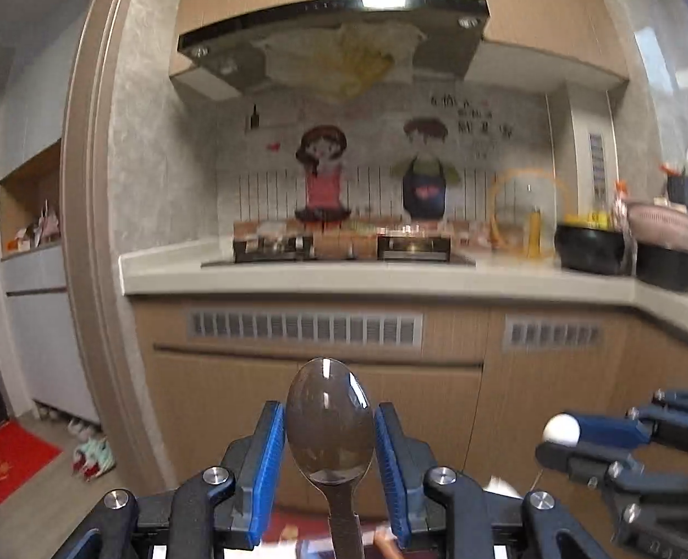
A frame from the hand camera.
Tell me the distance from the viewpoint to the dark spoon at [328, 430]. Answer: approximately 10.9 centimeters
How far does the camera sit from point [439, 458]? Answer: approximately 77.3 centimeters
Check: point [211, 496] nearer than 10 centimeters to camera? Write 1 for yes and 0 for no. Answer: 1
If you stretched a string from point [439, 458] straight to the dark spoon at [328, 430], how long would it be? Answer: approximately 82.1 centimeters
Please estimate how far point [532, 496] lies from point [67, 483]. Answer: approximately 167.5 centimeters
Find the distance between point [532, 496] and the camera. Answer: approximately 6.2 centimeters
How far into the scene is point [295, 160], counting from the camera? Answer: approximately 128.0 centimeters
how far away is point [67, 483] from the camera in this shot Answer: approximately 88.2 centimeters
